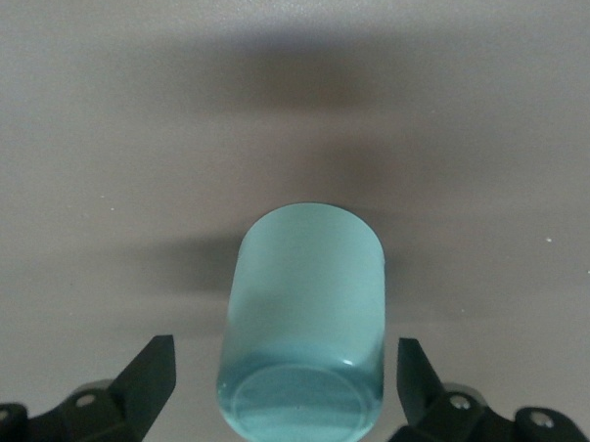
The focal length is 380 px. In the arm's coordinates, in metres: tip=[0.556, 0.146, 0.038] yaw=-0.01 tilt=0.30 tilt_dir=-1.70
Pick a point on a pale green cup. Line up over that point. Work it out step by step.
Pale green cup: pixel (304, 306)
Where the gripper would land: (290, 346)
Gap right in the image ~ 0.008 m
Gap up in the image ~ 0.039 m
Image right, in the arm's axes = (cos(yaw), sin(yaw)) = (cos(-0.01), sin(-0.01)) = (1.000, -0.010)
Image up, in the arm's axes = (-sin(yaw), cos(yaw)) = (0.010, 1.000)
Move = gap right * image right + gap up * image up = 0.008 * (1.000, -0.010) + 0.039 * (0.010, 1.000) = (0.008, 0.039) m
New position = tip + move = (0.556, 0.146) + (0.008, 0.039) = (0.564, 0.185) m
Length of the move = sqrt(0.008**2 + 0.039**2) = 0.040 m
Lined up already (within 0.02 m)? 0.040 >= 0.02, so no
